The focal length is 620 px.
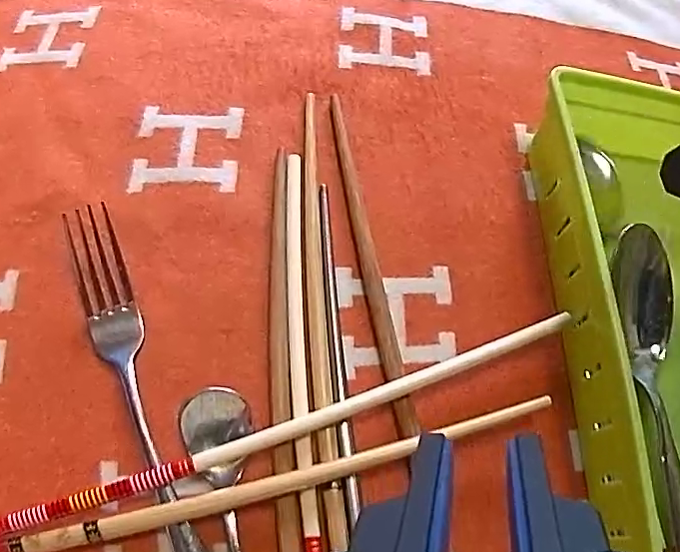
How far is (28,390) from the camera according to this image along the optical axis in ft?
0.664

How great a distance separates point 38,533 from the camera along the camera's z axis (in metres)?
0.178

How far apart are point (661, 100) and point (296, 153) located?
172 millimetres

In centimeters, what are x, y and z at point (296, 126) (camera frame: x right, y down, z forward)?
(-2.1, -6.5, 26.6)

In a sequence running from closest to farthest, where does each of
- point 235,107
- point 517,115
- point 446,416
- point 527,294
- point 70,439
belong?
point 70,439, point 446,416, point 527,294, point 235,107, point 517,115

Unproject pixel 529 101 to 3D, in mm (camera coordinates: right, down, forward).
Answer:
(94, -90, 293)

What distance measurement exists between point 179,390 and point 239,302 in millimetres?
40

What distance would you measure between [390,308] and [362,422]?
46 mm

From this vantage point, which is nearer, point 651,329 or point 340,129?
point 651,329

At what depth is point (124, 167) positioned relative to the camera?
0.245m

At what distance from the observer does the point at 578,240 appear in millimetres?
218

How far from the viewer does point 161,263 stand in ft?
0.756

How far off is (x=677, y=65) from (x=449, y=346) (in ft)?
0.837

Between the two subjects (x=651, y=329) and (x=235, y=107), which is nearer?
(x=651, y=329)

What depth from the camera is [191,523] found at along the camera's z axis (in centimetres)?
19.1

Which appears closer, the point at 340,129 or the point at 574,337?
the point at 574,337

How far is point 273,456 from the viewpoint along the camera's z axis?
0.661 feet

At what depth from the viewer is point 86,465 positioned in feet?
0.639

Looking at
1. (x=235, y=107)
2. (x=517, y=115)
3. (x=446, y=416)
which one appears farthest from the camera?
(x=517, y=115)

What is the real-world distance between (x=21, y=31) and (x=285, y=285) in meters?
0.202

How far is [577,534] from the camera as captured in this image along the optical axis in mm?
86

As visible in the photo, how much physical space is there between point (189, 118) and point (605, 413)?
20.8 centimetres

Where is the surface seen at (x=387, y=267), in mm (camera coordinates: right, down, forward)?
(19, -4, 242)
